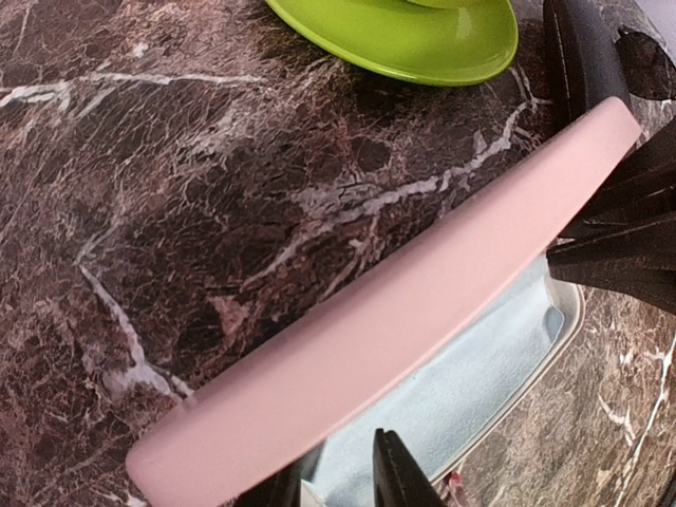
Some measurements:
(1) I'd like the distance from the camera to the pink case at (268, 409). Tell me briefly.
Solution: I'd estimate 4.9 centimeters.
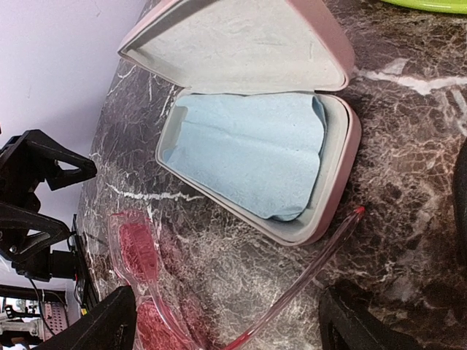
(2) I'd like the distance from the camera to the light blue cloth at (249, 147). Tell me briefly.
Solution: I'd estimate 14.5 centimeters.
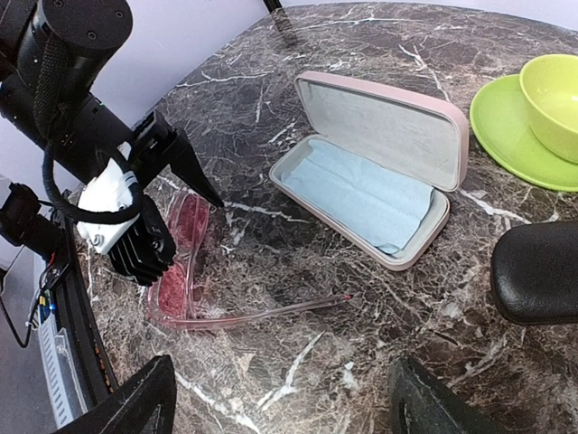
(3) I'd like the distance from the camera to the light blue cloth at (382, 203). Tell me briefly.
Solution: I'd estimate 23.6 centimeters.
